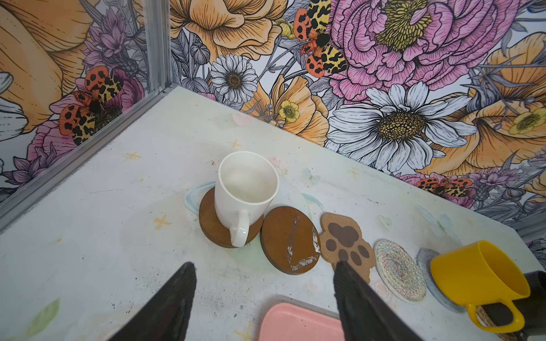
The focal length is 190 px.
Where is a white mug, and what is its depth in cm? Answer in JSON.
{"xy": [247, 182], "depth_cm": 30.4}
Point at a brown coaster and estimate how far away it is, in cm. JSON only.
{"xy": [289, 236], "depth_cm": 32.7}
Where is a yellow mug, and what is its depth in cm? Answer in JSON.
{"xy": [476, 275], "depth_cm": 31.3}
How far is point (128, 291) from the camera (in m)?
0.23
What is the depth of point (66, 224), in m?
0.25
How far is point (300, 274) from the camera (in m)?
0.30
